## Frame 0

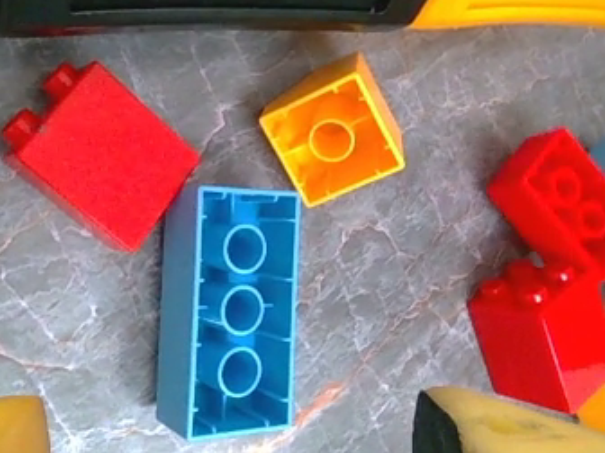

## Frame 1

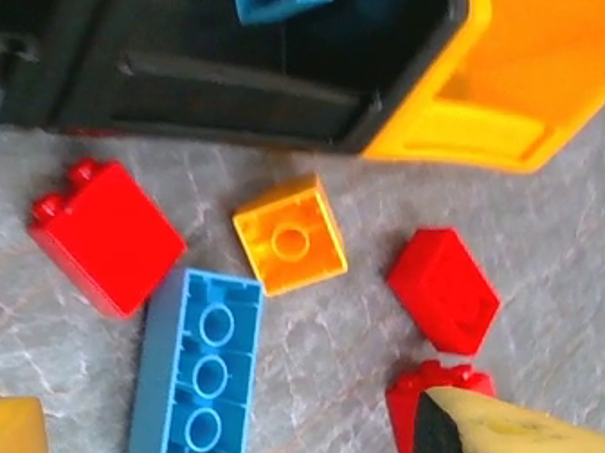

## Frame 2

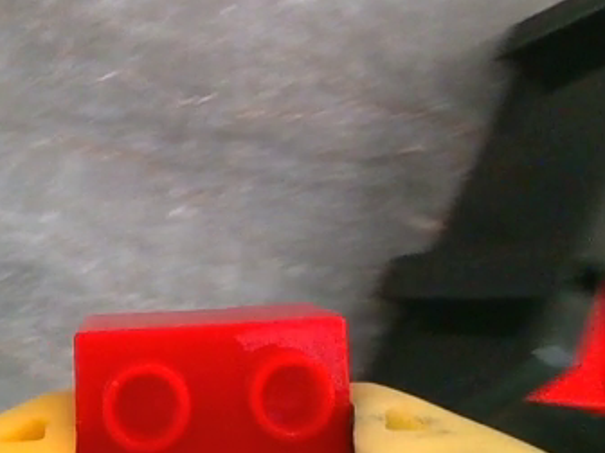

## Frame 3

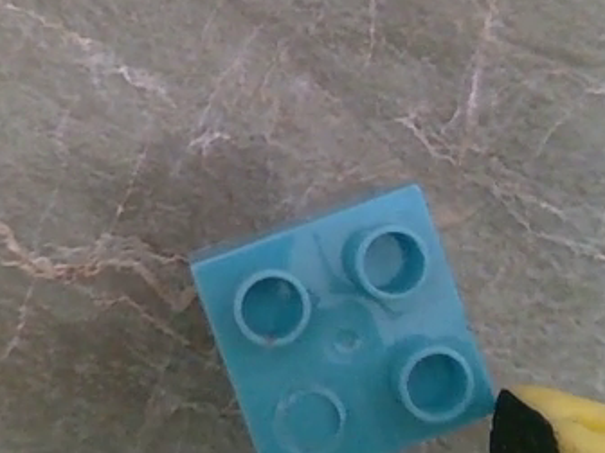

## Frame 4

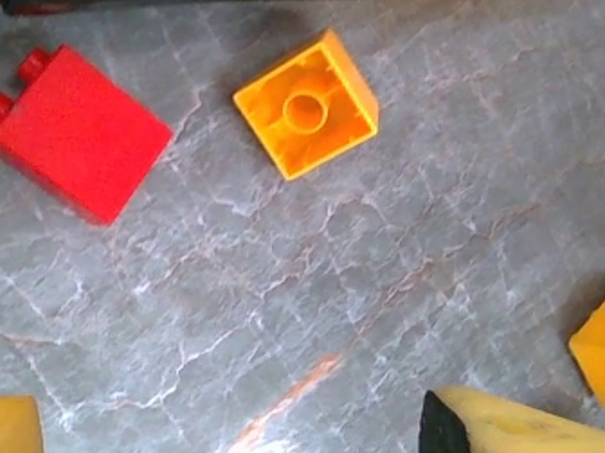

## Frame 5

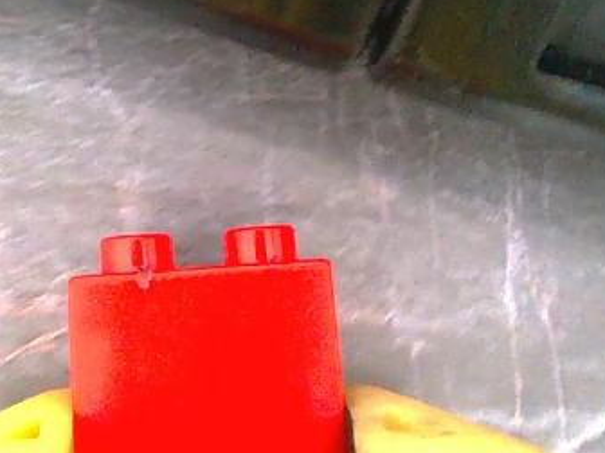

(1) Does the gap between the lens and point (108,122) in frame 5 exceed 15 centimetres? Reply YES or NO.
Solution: NO
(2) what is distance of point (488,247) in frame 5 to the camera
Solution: Around 11.1 centimetres.
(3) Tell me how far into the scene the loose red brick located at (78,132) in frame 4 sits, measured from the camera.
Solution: Somewhere near 17.6 centimetres.
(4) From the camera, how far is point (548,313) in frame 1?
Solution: About 40.6 centimetres.
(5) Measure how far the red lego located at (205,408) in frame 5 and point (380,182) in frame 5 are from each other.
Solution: It comes to 4.4 centimetres.
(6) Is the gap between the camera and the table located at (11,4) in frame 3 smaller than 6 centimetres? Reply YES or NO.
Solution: NO
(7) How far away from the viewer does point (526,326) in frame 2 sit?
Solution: Maybe 15.0 centimetres.
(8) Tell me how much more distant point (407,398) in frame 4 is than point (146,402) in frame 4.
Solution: Estimated 5.2 centimetres.
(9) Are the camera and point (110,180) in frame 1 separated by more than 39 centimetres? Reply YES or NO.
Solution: NO
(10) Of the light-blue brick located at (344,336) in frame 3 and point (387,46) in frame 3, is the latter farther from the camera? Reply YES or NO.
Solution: YES
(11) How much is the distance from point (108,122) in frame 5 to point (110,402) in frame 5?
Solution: About 4.2 centimetres apart.
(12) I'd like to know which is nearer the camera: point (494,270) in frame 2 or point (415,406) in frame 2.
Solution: It's point (415,406) in frame 2.
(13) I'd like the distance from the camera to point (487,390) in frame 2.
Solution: 15.1 centimetres.
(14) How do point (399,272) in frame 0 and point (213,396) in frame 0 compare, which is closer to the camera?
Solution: Point (213,396) in frame 0, I think.
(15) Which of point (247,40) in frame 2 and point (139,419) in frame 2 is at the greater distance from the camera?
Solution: Point (247,40) in frame 2, by depth.
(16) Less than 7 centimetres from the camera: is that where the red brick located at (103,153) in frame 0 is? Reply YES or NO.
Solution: NO
